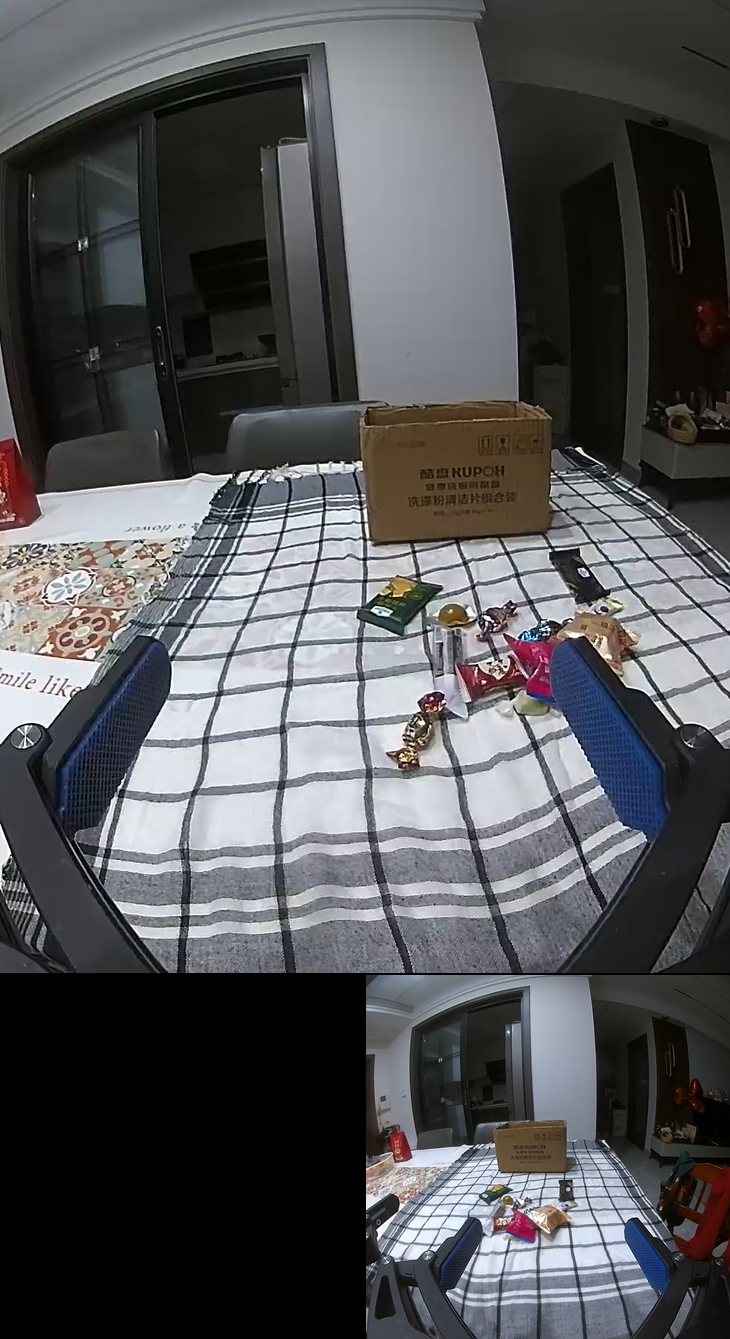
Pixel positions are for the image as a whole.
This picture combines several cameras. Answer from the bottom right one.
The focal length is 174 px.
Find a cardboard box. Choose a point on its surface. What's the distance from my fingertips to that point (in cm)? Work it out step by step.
Where the fingertips would meet: pixel (555, 1214), depth ≈ 12.9 cm
Cardboard box: pixel (531, 1150), depth ≈ 54.5 cm
Ahead = object depth - fingertip depth = 54.5 - 12.9 = 41.6 cm
Right of the fingertips ≈ -7.2 cm
Down from the fingertips ≈ -8.9 cm
Distance = √(ahead² + right² + down²) = √(41.6² + (-7.2)² + (-8.9)²) = 43.1 cm
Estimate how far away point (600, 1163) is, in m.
0.638
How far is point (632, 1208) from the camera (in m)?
0.385
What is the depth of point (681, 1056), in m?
1.709
